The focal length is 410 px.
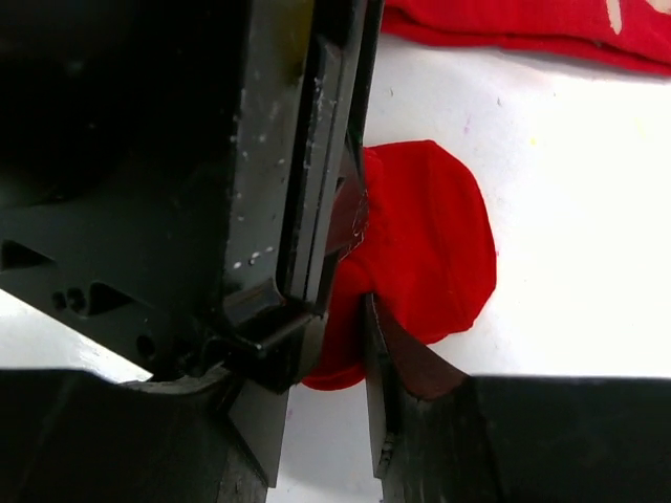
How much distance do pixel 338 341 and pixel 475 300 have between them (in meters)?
0.057

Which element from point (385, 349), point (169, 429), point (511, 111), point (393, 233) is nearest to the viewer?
point (169, 429)

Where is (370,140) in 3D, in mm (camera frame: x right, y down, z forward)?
(11, -45, 170)

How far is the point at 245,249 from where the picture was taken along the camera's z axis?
0.149 feet

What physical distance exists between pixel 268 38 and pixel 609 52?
0.194 m

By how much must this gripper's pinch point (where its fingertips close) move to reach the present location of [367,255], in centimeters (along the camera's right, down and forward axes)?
(1.4, -1.6, 0.6)

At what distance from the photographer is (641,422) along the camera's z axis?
0.031 metres

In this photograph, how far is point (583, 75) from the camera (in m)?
0.188

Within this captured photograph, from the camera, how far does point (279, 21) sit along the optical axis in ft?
0.131

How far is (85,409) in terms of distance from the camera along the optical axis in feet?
0.112

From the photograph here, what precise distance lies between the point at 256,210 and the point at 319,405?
134 mm

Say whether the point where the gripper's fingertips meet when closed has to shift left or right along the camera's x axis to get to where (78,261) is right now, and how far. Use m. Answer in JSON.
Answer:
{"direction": "left", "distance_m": 0.029}

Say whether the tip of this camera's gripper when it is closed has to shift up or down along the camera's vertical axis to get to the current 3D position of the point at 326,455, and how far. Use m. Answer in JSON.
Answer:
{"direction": "down", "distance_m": 0.062}

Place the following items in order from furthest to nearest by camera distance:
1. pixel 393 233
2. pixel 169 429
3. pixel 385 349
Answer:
pixel 393 233 → pixel 385 349 → pixel 169 429

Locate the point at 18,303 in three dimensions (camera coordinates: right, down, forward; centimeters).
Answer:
(-11.8, 2.0, 14.8)

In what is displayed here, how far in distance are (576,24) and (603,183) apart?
6.9 cm

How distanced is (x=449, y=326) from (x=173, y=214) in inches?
5.42

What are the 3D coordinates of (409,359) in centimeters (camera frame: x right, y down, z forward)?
(1.3, 2.3, 8.4)

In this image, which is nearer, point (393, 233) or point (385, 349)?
point (385, 349)

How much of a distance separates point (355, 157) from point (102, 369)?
4.83 inches

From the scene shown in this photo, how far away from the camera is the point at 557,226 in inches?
7.13

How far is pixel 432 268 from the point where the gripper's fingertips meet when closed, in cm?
4.3

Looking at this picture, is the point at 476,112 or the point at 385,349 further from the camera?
the point at 476,112

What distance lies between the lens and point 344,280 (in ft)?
0.499

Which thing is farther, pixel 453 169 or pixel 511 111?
pixel 511 111

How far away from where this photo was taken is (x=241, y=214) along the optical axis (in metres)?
0.042

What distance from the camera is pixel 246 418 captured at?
7.3 centimetres
